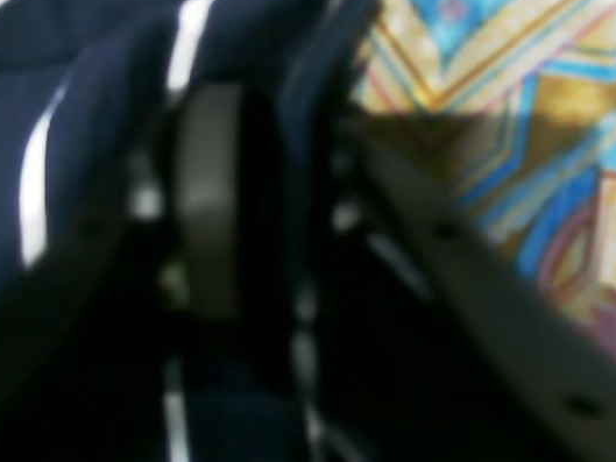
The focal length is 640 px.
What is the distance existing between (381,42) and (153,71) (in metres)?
0.040

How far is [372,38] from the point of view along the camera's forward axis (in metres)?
0.108

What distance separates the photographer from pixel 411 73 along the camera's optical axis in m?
0.114

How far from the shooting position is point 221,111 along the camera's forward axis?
0.095 meters

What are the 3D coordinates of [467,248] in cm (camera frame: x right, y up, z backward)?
(1.9, -0.2, -8.0)

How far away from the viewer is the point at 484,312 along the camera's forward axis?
70 mm

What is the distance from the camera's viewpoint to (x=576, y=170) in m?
0.119

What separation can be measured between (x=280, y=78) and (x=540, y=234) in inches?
2.24

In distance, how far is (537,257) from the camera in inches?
4.79

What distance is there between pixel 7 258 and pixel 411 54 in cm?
7.8

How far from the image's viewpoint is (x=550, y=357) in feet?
0.213

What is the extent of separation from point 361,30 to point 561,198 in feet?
0.159

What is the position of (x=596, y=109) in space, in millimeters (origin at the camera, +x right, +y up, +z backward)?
(52, 22, -117)

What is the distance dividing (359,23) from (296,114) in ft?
0.063

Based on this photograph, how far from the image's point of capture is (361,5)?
4.10 inches

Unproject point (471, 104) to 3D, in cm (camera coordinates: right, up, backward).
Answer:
(2.9, 2.3, -11.6)

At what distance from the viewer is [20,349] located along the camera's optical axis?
0.208ft
